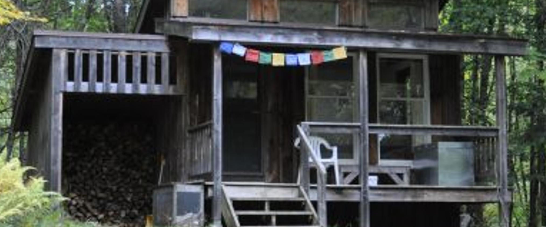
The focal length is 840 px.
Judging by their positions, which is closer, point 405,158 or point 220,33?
point 220,33

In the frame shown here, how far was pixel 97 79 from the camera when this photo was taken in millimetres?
13811

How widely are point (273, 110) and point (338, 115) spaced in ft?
3.68

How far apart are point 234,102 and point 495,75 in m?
4.39

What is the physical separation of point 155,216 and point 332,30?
186 inches

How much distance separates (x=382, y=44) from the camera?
12.9 m

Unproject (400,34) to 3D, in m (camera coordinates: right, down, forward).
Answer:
(1.90, -1.19, 12.89)

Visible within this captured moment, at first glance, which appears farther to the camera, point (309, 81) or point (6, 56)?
point (6, 56)

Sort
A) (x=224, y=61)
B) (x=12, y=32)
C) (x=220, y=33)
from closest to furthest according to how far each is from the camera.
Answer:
(x=220, y=33)
(x=224, y=61)
(x=12, y=32)

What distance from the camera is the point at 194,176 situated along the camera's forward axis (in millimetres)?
13873

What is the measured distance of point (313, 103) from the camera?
14712 mm

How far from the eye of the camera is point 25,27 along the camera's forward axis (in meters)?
20.4

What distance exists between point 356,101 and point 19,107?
303 inches

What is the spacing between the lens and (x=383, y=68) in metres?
15.1

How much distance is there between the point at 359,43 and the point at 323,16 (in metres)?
2.44

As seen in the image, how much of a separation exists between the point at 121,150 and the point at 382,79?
555cm

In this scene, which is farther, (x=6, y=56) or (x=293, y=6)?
(x=6, y=56)

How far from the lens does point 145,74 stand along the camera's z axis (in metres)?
14.2

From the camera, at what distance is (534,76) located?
56.5ft

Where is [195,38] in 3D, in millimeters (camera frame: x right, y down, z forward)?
(-1117, -1094, 12187)

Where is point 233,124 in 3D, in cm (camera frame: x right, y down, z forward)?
(-70, 20, 1472)

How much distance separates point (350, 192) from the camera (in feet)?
42.6

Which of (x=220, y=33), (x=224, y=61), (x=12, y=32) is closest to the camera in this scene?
(x=220, y=33)
